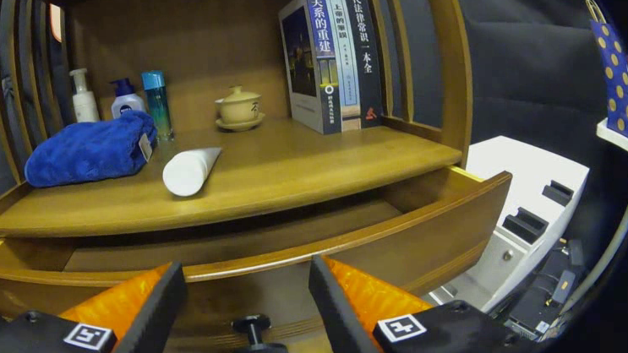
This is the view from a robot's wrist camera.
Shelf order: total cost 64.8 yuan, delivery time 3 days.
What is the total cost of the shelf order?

The total cost of the shelf order is 64.8 yuan.

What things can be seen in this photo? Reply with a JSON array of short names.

["wooden furniture with an open drawer", "blue folded towel", "white pump bottle", "bottle with a dark blue top", "teal bottle", "lidded tea cup", "white tube", "books", "gripper jaws"]

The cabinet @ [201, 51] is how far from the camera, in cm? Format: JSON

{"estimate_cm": 48.1}

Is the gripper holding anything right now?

No, the gripper's jaws are open with nothing held between them.

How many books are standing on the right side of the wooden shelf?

There are three books standing there.

